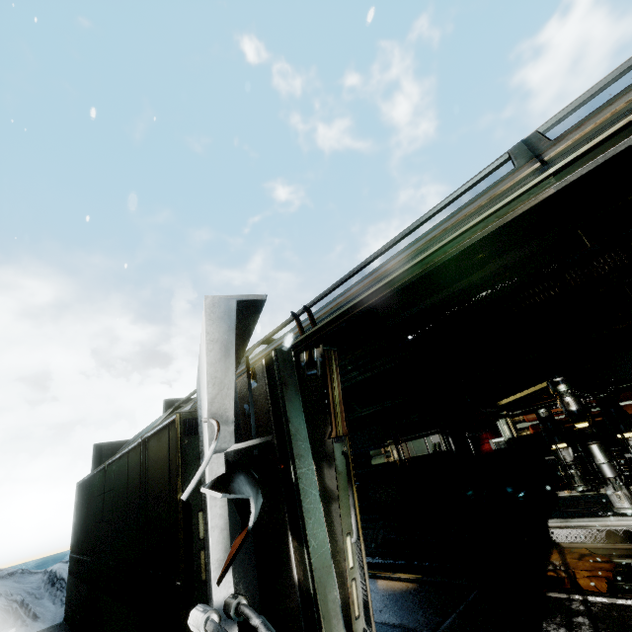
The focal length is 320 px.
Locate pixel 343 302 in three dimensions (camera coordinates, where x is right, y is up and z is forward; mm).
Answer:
(205, 101, 2385)

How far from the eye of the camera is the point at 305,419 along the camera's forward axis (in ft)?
7.20

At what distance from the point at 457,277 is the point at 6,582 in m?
16.9

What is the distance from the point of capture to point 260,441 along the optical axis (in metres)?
1.63

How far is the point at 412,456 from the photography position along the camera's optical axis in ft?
33.8

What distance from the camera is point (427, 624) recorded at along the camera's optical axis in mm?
4445

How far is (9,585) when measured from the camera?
34.3 feet

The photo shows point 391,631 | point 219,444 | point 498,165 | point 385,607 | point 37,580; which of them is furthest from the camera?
point 37,580

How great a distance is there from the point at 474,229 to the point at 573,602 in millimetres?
5634

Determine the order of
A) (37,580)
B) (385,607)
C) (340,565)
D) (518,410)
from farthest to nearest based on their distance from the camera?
(37,580), (518,410), (385,607), (340,565)

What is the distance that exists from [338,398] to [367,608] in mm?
1223

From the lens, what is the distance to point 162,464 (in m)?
3.49

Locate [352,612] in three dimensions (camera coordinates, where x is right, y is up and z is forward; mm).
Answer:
(206, -1696, 1806)

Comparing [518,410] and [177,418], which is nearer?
[177,418]

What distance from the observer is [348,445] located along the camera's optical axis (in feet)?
7.07

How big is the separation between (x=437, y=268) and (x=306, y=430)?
12.7 feet

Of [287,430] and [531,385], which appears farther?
[531,385]

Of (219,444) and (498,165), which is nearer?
(219,444)

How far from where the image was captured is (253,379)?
2557 millimetres

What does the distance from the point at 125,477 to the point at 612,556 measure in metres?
7.69

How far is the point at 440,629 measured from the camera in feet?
14.0

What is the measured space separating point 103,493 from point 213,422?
18.9 ft

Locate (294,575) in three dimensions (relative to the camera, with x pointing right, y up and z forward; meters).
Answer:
(-0.13, -1.55, 1.89)
